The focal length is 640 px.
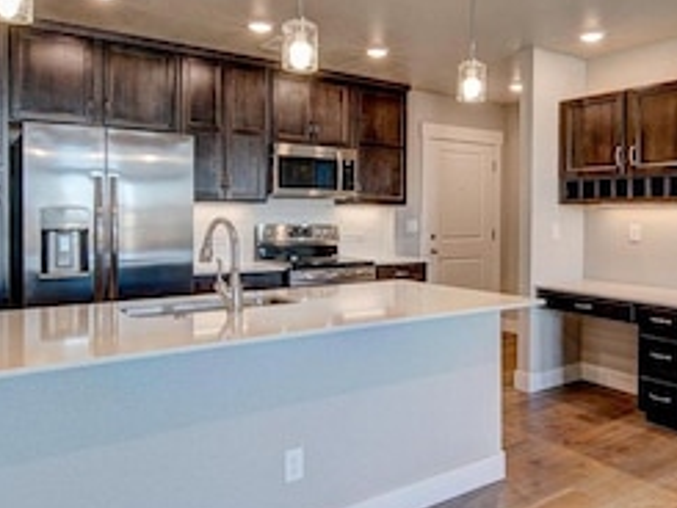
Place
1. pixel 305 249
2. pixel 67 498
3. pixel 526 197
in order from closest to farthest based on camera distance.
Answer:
pixel 67 498, pixel 526 197, pixel 305 249

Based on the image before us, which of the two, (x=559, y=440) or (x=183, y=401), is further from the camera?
(x=559, y=440)

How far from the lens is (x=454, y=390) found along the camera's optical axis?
2822 millimetres

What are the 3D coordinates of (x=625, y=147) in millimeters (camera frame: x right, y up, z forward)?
(1926, 699, 3975)

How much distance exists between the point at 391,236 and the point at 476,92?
3408mm

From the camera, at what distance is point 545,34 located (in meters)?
4.04

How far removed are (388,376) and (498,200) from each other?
4637 millimetres

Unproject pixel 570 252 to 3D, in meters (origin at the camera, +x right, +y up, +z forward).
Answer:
(1.78, 0.01, 4.55)

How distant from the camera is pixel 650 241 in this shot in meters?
4.14

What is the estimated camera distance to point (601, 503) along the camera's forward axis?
2.69 m

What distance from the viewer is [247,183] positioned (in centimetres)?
506

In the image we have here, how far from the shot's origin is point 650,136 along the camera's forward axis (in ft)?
12.5

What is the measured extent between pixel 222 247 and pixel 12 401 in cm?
333

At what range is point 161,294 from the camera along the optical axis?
438 centimetres

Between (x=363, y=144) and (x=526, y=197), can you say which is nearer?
(x=526, y=197)

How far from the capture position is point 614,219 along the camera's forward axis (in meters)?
4.38

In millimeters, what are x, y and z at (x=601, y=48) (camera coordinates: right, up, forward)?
(1897, 1456, 4305)

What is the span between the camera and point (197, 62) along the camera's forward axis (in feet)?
15.7

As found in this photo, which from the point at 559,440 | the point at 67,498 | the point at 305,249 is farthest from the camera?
the point at 305,249

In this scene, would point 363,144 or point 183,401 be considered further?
point 363,144

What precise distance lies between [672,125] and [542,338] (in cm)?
169

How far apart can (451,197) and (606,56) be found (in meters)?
2.27

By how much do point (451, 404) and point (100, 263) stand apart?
249cm
